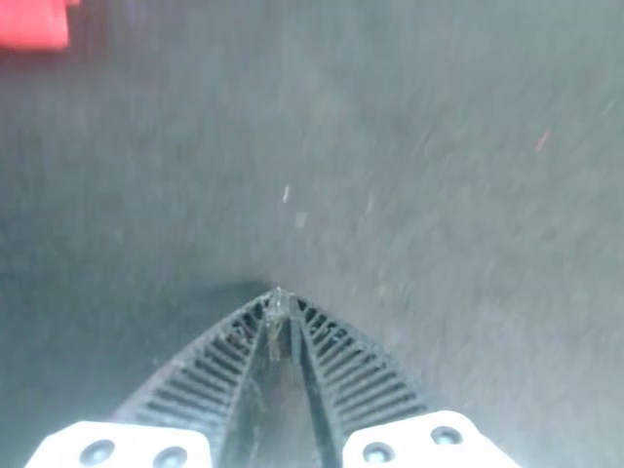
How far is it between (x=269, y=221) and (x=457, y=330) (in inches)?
2.80

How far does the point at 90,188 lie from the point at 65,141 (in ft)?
0.054

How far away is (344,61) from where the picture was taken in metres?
0.151

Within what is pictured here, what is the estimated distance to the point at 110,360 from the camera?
0.130 metres

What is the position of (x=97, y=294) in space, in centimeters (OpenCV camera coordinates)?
(-6.7, 1.8, 13.1)

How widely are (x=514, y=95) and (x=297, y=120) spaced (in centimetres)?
7.9

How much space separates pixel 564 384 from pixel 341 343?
0.300ft

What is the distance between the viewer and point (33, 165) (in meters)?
0.133

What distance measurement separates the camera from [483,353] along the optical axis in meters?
0.145

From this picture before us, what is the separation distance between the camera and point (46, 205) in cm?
13.2

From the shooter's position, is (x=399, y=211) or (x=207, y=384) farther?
(x=399, y=211)

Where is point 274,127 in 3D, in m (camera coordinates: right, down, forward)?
(-0.015, -0.035, 0.145)

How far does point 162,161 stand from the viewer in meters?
0.139

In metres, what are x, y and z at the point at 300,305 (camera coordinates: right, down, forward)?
(-0.006, 0.020, 0.122)

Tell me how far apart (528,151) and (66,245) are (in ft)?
0.510

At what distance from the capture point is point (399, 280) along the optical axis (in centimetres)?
14.5

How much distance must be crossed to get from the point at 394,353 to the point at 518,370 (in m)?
0.042

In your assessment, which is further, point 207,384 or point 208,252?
point 208,252

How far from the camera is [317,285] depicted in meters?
0.141

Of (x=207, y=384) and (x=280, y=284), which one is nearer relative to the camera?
(x=207, y=384)

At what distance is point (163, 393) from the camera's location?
0.288 feet
